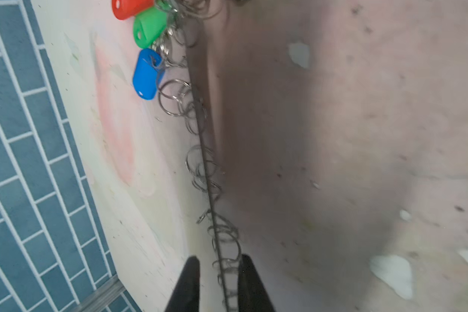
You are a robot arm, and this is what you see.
Physically, the blue tag is about 33 millimeters in length.
The blue tag is approximately 19 millimeters in width.
The blue tag sits 170 millimeters from the camera.
